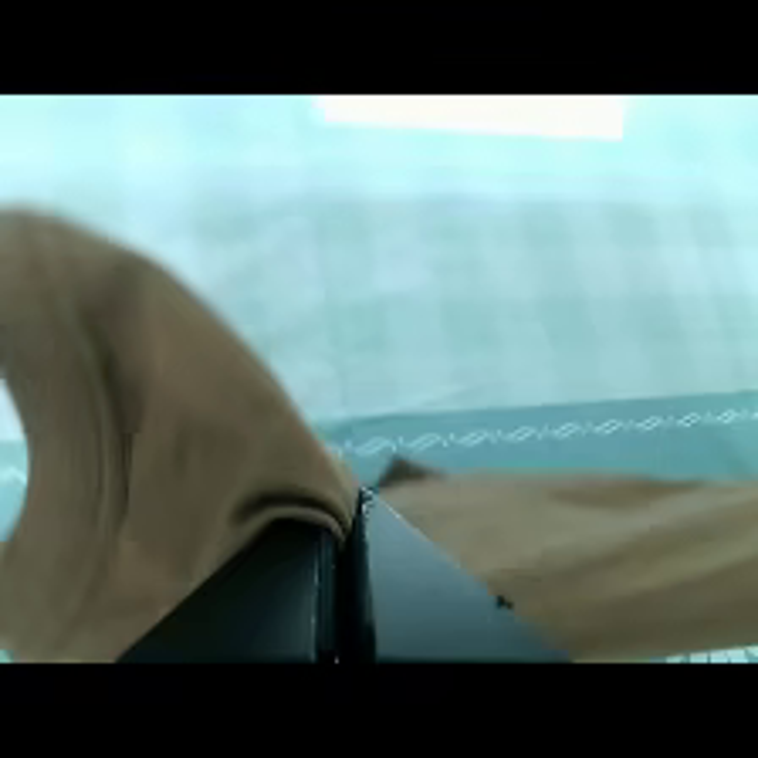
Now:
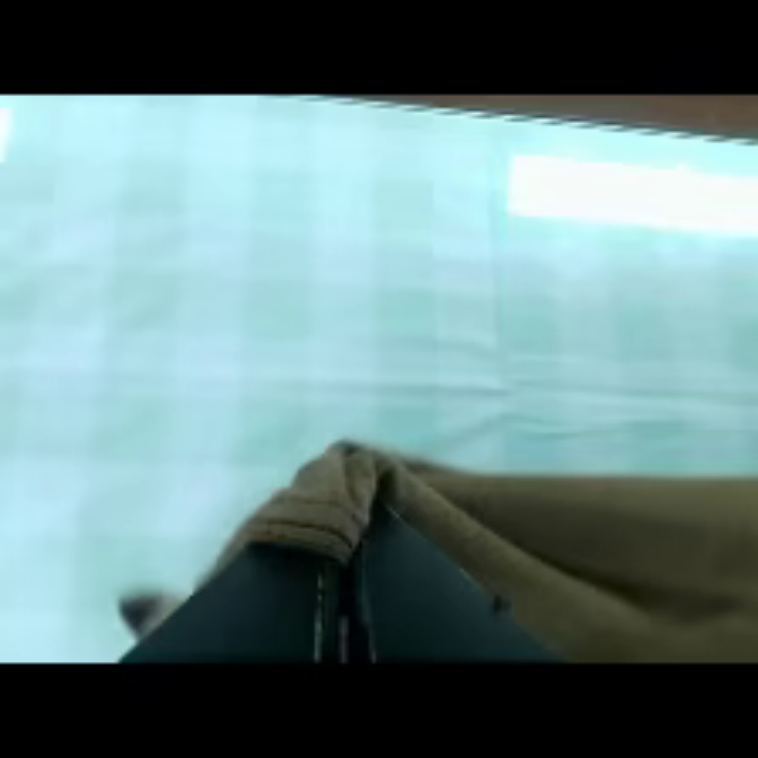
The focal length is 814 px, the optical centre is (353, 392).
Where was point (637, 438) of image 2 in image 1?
[420, 219]
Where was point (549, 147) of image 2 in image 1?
out of view
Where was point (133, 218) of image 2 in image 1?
out of view
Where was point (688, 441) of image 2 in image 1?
[463, 220]
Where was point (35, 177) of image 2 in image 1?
out of view
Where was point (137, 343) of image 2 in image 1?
out of view
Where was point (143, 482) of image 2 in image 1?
out of view
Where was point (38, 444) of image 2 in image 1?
out of view
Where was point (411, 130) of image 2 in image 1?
out of view
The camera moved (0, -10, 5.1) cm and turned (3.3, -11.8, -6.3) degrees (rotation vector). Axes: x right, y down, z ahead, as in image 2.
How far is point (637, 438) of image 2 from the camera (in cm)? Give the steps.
In image 1: (420, 219)
Lens distortion: small
Without the rotation = (420, 219) rotated by (-3.3, 11.8, 6.3) degrees = (609, 279)
Parallax in y = 279 - 438 = -159 px
Pixels from centre = 279 - 392 = -113 px
Depth = (focal length × move down - pixels from centre × move ahead) / parallax = (814 × (-10) - (-113) × 5.1) / (-159) = (-8140 - (-576.3)) / (-159) = -7563.7 / (-159) = 47.6 cm
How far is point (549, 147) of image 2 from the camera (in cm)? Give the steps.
In image 1: out of view, so can't triangulate
Depth ≈ 53.2 cm
